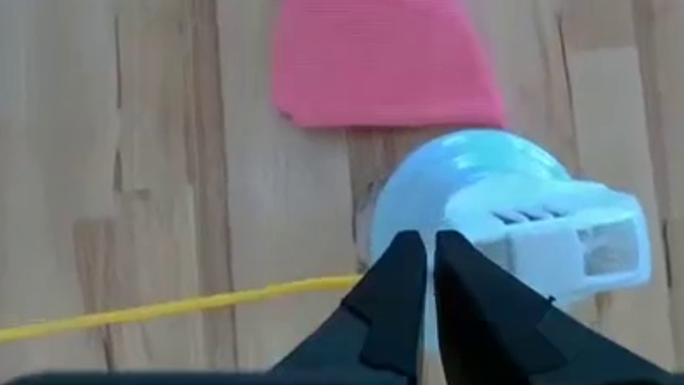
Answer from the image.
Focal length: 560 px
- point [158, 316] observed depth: 0.310 meters
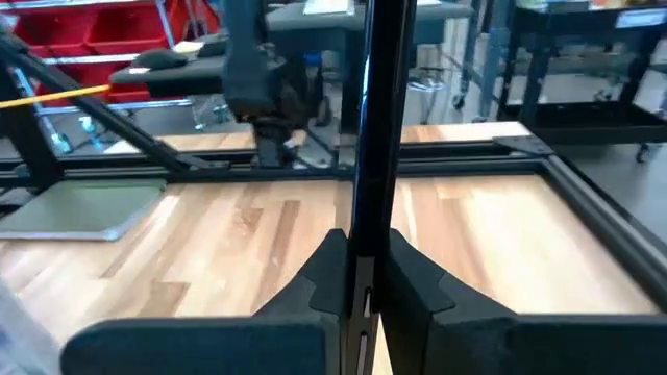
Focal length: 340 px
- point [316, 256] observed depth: 0.082 meters
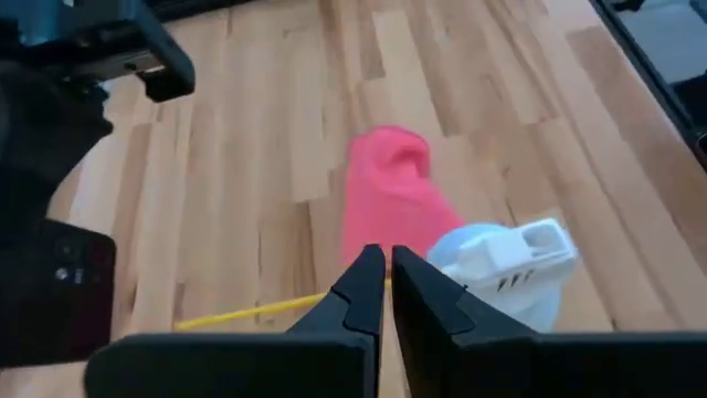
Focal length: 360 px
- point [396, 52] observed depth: 0.463 meters
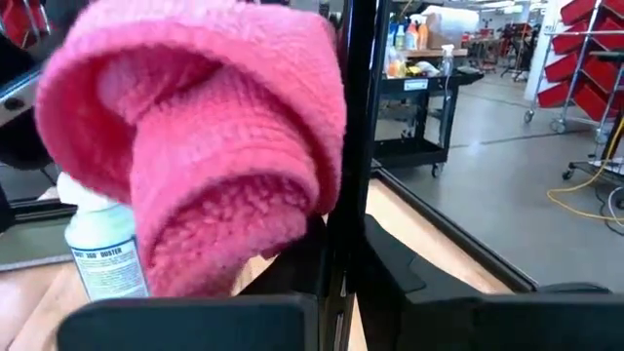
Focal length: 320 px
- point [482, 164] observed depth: 2.851 meters
